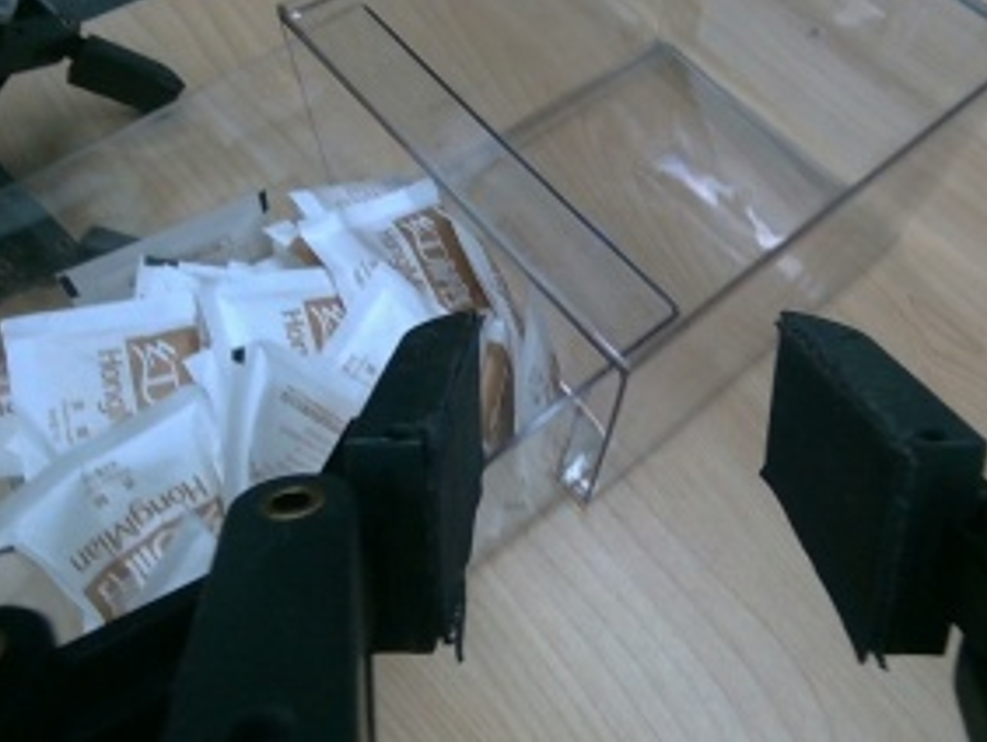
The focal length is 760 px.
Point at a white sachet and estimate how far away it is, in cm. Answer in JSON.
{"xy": [92, 519], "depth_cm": 18.8}
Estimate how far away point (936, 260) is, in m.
0.33
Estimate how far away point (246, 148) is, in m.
0.26
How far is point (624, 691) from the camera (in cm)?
24.2
